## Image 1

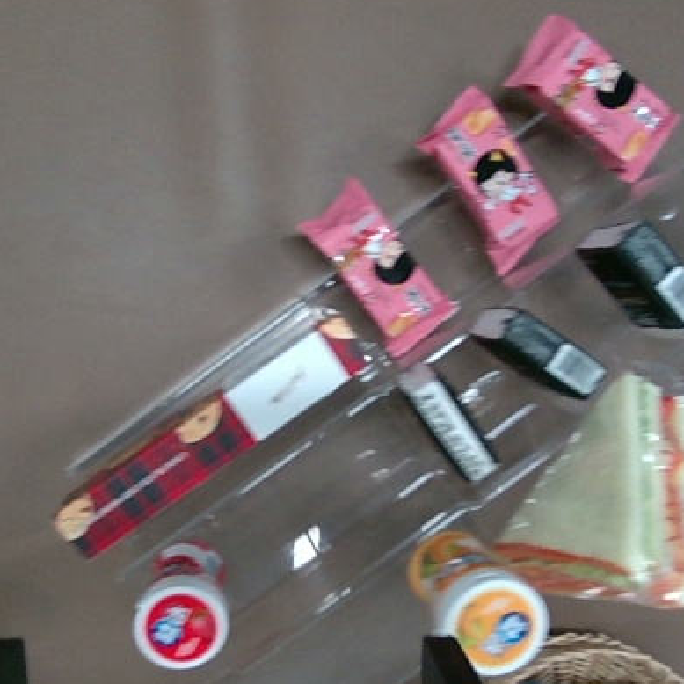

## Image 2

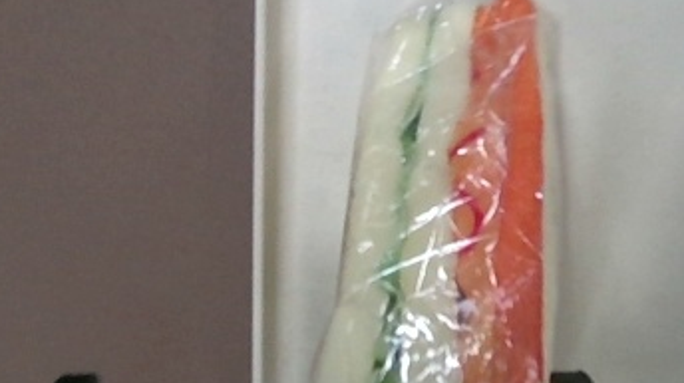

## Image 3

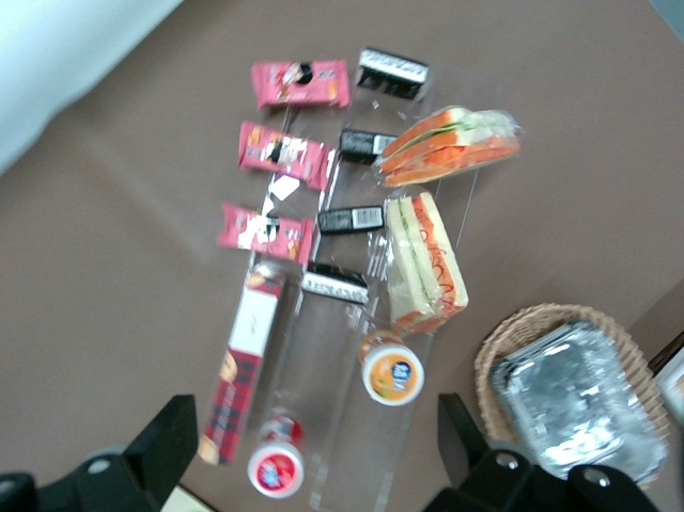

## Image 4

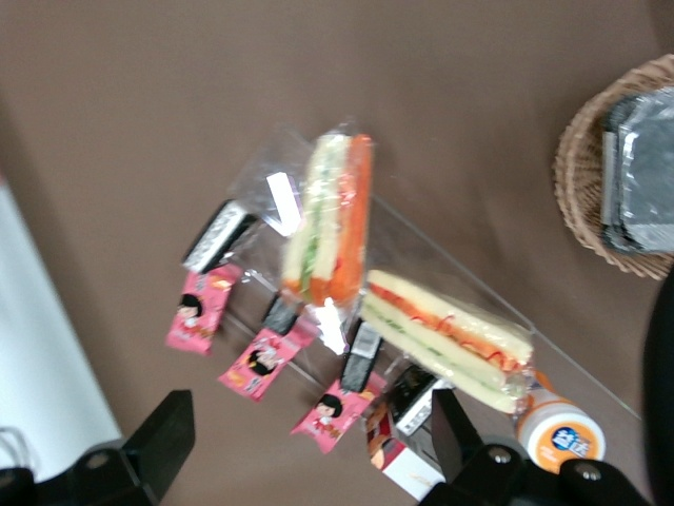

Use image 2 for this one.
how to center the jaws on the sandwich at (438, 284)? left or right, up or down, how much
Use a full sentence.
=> To aim the arm at the sandwich at (438, 284), jog it 2.2 cm to the right and 1.4 cm up.
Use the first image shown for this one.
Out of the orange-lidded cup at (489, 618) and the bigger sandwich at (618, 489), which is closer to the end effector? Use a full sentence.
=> If you compare the orange-lidded cup at (489, 618) and the bigger sandwich at (618, 489), the one nearest the gripper jaws is the orange-lidded cup.
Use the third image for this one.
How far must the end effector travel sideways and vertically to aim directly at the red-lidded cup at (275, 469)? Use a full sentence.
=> Aligning the claw with the red-lidded cup at (275, 469) in the gripper's frame takes 6.8 cm to the left and 21.1 cm down.
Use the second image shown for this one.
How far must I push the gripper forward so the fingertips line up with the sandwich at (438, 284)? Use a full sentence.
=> Counting only the direction the gripper points, the sandwich at (438, 284) is ahead of the jaw tips by 1.7 cm.
